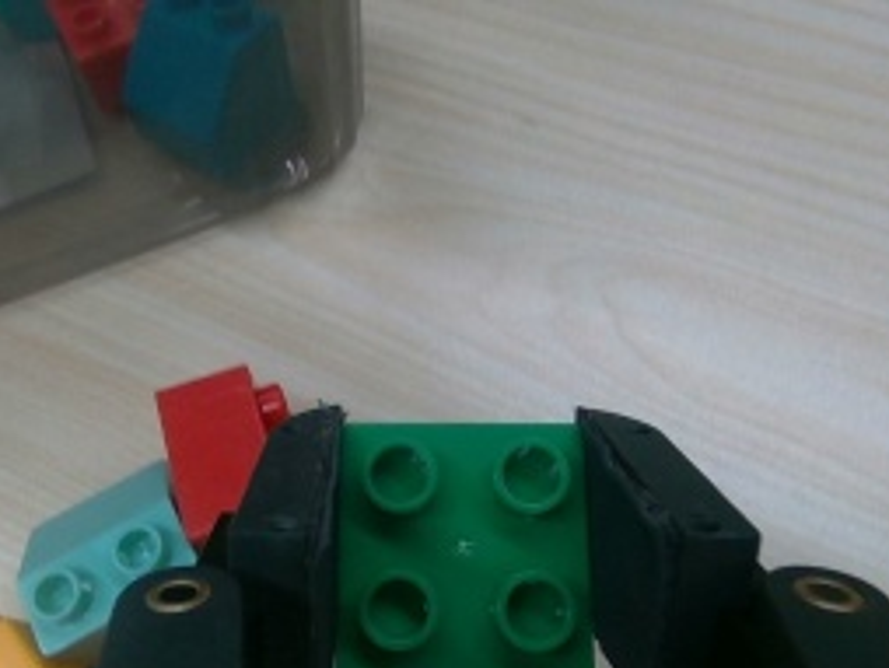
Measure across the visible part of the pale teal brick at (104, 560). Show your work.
Physical size ~ 3.0 cm
Endpoints: (21, 607), (176, 520)
Size in the image = sqrt((176 - 21)**2 + (607 - 520)**2) = 178 px
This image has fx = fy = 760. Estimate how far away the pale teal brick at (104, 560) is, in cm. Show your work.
Depth = focal length * physical size / size in the image = 760 * 3.0 / 178 = 12.8 cm
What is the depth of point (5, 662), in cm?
13.3
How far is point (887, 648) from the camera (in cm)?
6.1
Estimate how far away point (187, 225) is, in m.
0.201
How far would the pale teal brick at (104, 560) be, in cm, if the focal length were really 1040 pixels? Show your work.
Depth = focal length * physical size / size in the image = 1040 * 3.0 / 178 = 17.5 cm
